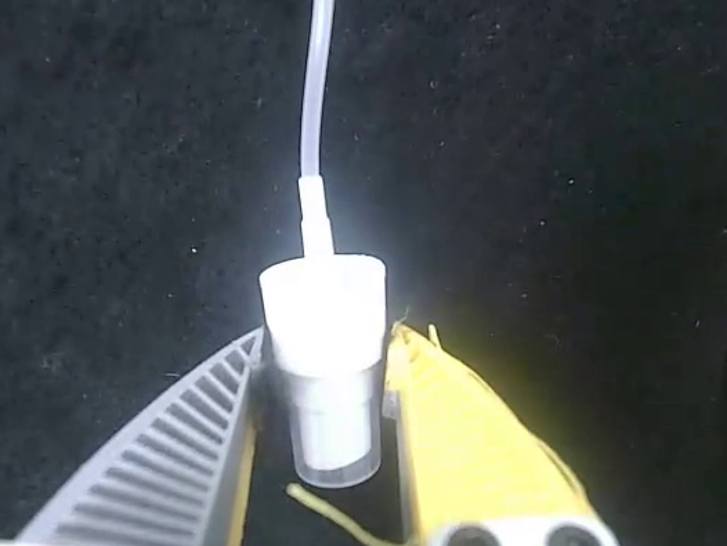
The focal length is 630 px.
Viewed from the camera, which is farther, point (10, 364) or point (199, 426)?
point (10, 364)

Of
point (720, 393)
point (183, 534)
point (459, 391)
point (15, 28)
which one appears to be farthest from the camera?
point (720, 393)

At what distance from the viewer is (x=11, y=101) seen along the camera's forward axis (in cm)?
14.0

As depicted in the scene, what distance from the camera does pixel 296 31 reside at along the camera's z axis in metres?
0.15

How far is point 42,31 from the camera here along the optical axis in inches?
5.50

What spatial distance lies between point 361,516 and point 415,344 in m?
0.06

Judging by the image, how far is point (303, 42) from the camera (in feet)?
0.48

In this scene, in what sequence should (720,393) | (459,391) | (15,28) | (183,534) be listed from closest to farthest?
(183,534), (459,391), (15,28), (720,393)

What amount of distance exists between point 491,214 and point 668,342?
5.7 cm

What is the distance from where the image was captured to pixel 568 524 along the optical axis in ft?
0.26

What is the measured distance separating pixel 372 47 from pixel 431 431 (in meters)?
0.09

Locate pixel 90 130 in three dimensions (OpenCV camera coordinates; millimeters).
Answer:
(-62, -32, 143)

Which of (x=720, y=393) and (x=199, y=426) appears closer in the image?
(x=199, y=426)

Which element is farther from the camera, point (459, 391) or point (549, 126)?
point (549, 126)

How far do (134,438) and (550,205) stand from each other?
11.0cm

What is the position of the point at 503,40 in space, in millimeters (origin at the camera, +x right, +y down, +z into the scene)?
(34, -56, 152)

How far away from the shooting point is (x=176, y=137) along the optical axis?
0.476 ft

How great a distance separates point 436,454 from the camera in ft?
0.31

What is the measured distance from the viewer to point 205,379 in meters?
0.11

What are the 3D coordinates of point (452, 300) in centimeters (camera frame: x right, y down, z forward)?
(2.2, 0.7, 15.5)

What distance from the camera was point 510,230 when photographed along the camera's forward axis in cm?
15.6

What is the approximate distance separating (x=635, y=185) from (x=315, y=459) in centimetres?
10.3

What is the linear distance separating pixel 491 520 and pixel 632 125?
0.11m
